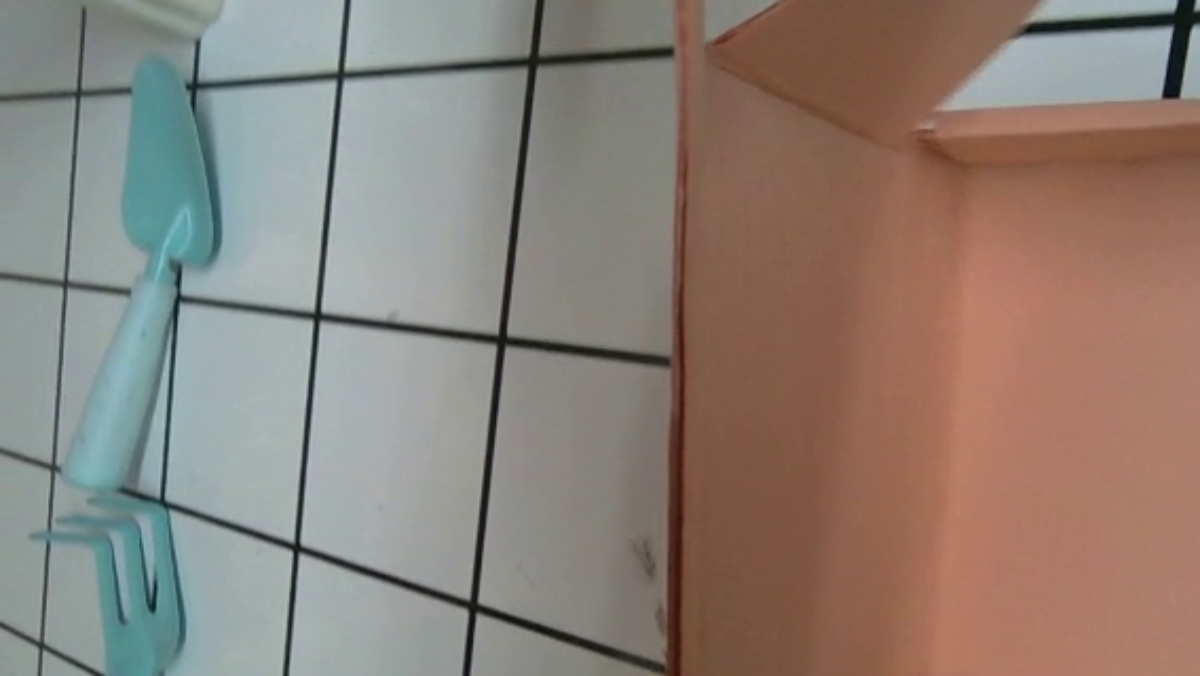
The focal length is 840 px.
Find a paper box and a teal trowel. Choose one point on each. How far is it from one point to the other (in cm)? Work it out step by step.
Paper box: pixel (1010, 436), depth ≈ 21.7 cm
Teal trowel: pixel (165, 195), depth ≈ 38.5 cm
Offset in the image plane ≈ 34.1 cm
Depth offset = 38.5 - 21.7 = 16.8 cm
Straight-line distance = sqrt(offset in the image plane^2 + depth offset^2) = sqrt(34.1^2 + 16.8^2) = 38.0 cm
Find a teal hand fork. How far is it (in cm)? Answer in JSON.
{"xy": [142, 626], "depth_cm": 40.2}
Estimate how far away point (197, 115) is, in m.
0.39
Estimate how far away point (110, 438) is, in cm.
38.3
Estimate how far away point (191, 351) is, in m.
0.39
